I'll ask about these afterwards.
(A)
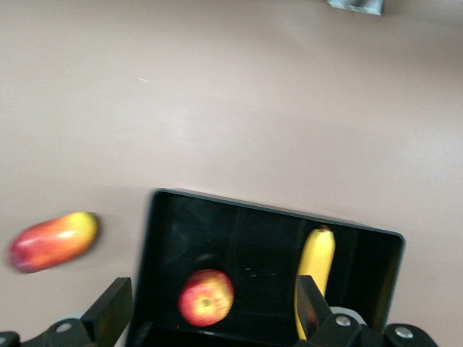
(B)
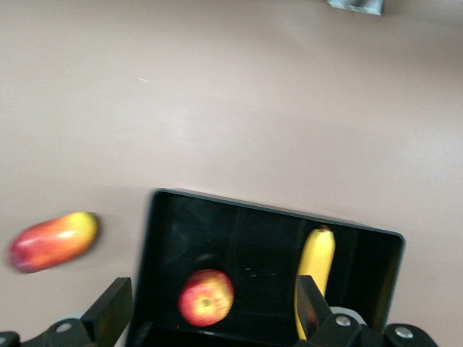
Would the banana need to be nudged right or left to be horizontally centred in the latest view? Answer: left
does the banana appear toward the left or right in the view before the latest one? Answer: right
